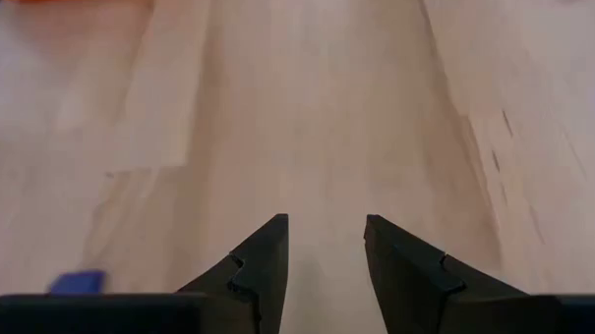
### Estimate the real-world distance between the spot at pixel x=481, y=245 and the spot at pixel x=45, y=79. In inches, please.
11.0 in.

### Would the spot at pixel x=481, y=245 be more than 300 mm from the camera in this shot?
No.

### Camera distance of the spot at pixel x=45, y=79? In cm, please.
21.9 cm.

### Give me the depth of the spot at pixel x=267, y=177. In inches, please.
6.1 in.

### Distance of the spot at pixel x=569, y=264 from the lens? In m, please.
0.118 m.

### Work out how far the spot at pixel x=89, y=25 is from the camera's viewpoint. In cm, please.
24.0 cm.

